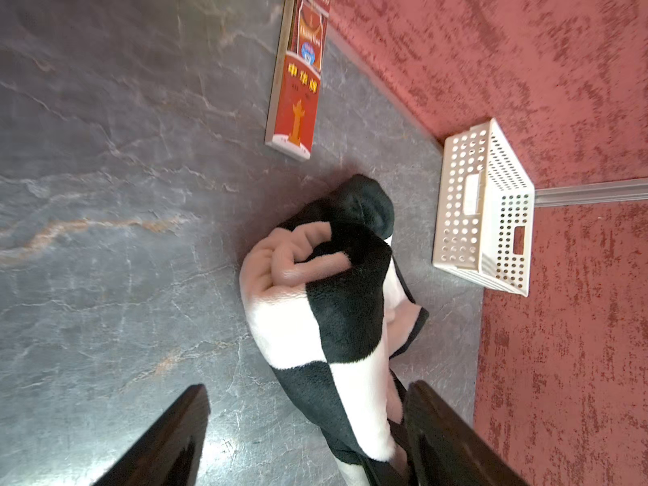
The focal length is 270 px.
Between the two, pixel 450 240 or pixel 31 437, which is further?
pixel 450 240

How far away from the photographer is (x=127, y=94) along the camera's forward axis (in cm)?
18.4

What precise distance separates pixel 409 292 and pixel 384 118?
0.815 ft

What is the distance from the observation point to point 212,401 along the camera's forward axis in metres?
0.229

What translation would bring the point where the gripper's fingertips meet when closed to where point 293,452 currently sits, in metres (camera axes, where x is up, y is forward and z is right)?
(-0.162, 0.197, -0.028)

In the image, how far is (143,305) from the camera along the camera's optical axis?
192mm

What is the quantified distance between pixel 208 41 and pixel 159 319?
218 mm

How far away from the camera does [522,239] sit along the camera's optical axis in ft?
2.279

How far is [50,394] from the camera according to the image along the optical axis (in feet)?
0.518

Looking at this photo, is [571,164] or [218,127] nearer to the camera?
[218,127]

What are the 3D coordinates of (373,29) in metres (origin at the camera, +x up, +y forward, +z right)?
(0.258, 0.353, 0.062)

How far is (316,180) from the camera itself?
31.1 centimetres

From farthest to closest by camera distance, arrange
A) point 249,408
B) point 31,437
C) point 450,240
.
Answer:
point 450,240
point 249,408
point 31,437

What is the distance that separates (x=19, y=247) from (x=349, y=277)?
20.0 centimetres

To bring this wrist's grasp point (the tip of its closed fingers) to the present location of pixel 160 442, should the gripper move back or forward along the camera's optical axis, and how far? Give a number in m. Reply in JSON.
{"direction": "back", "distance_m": 0.030}

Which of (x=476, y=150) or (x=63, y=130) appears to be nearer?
(x=63, y=130)

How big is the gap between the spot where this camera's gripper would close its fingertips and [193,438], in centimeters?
3.8

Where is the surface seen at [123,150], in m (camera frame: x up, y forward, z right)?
(0.062, 0.183, -0.142)

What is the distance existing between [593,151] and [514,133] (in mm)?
152

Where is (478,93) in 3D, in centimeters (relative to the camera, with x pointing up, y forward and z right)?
(21.7, 43.5, 23.7)

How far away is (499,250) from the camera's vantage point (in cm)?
72.4

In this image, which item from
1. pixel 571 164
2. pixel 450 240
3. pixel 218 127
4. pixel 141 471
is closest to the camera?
pixel 141 471

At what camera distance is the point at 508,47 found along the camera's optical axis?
0.355m

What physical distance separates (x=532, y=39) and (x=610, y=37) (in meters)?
0.077

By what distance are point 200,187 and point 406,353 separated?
395mm

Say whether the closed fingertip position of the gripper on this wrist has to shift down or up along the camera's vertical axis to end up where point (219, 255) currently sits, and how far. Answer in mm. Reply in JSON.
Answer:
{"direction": "up", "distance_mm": 40}

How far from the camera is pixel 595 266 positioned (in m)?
0.635
